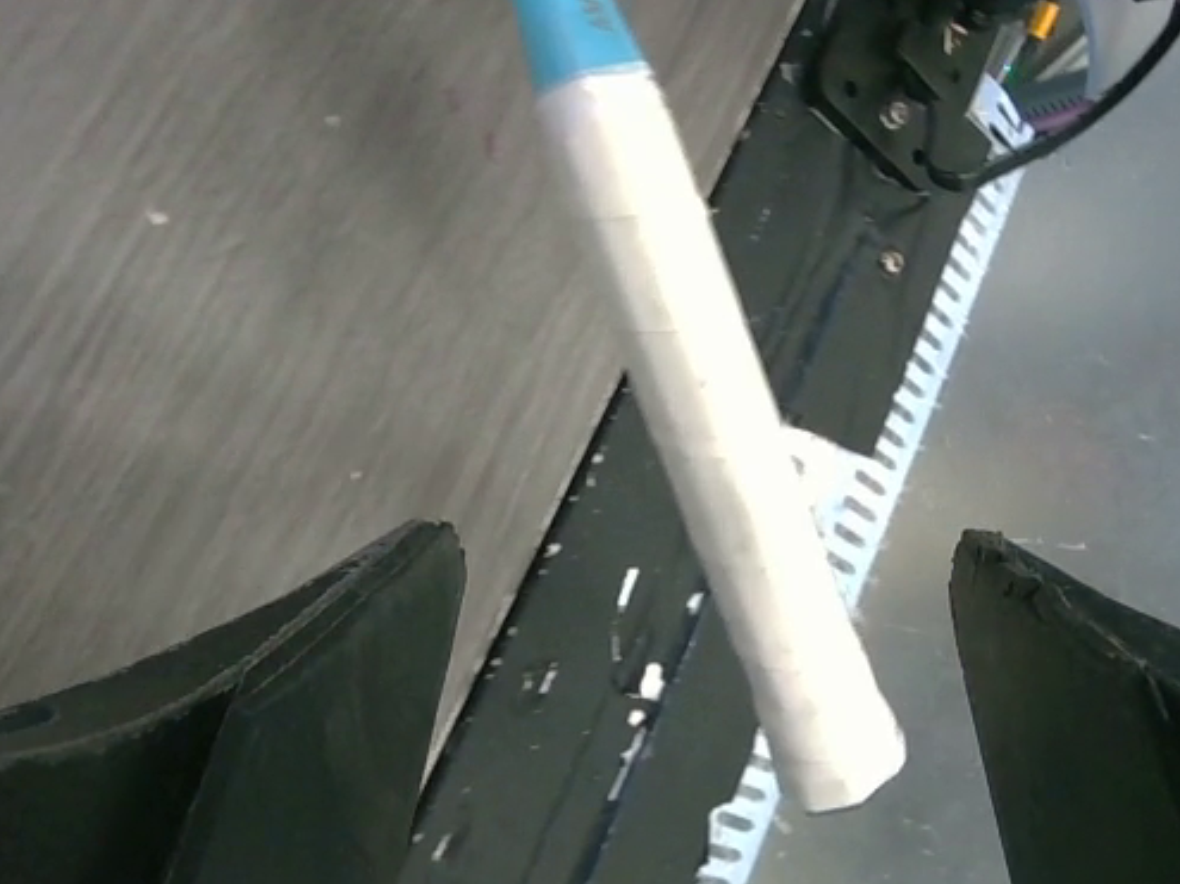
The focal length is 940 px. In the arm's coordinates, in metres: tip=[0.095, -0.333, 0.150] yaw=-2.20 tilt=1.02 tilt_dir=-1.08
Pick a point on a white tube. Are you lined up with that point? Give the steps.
White tube: at (692, 360)
Where the gripper would land if it went straight down: (426, 496)
Error right in the picture ≈ 0.016 m
Error up in the picture ≈ 0.032 m
Picture right, in the arm's axes = (cos(yaw), sin(yaw)) = (cos(-2.20), sin(-2.20)) = (-0.589, -0.808)
Picture up, in the arm's axes = (-sin(yaw), cos(yaw)) = (0.808, -0.589)
Move = error right × picture right + error up × picture up = 0.016 × (-0.589, -0.808) + 0.032 × (0.808, -0.589) = (0.016, -0.032) m
New position = tip + move = (0.095, -0.333) + (0.016, -0.032) = (0.111, -0.365) m
Distance to move = √(0.016² + (-0.032)²) = 0.036 m
Lined up (within 0.02 m)? 0.036 ≥ 0.02, so no
